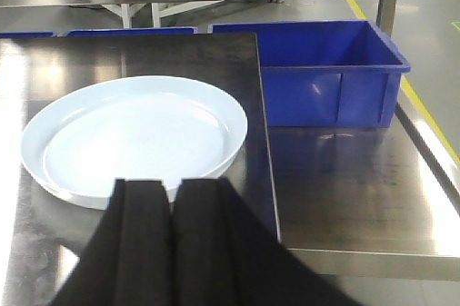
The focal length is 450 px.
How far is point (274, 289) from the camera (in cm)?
7.3
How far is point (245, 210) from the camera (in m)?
0.100
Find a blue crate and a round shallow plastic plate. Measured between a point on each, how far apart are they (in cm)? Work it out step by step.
Blue crate: at (331, 74), depth ≈ 93.0 cm
Round shallow plastic plate: at (170, 130), depth ≈ 39.2 cm
Offset across the image ≈ 33.8 cm
Depth offset = 93.0 − 39.2 = 53.8 cm
Total distance = √(offset across the image² + depth offset²) = √(33.8² + 53.8²) = 63.5 cm
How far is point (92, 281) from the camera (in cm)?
7.9
